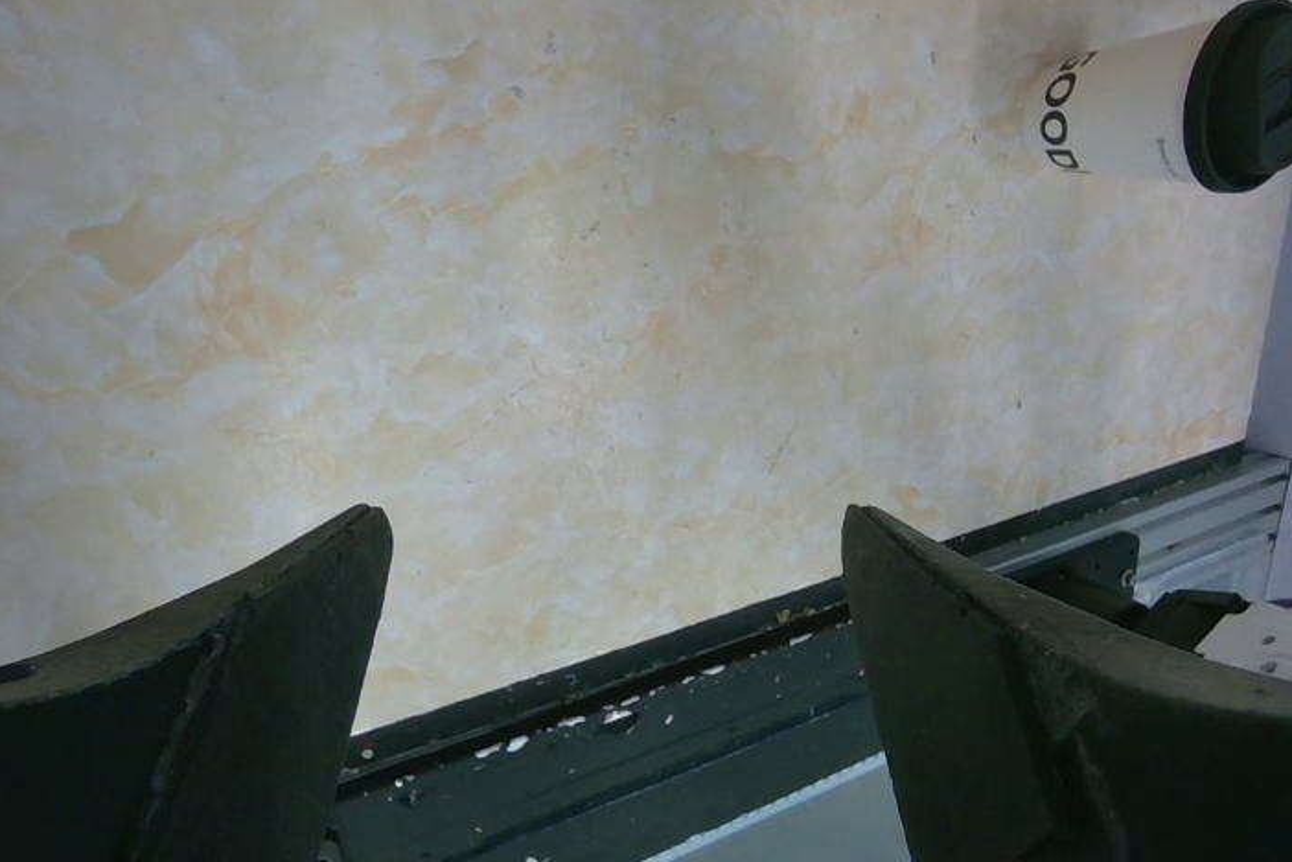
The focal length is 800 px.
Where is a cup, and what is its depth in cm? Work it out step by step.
Pixel: (1188, 105)
Edges: (1159, 33), (1206, 186)
Apparent size = √((1206 - 1159)² + (186 - 33)²) = 160 px
Actual size ≈ 8.2 cm
Depth = focal length × actual size / apparent size = 800 × 8.2 / 160 = 41.0 cm
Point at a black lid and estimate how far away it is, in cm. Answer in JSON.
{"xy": [1257, 93], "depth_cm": 36.7}
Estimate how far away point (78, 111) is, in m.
0.283
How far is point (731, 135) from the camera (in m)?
0.395
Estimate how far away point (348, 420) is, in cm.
35.2
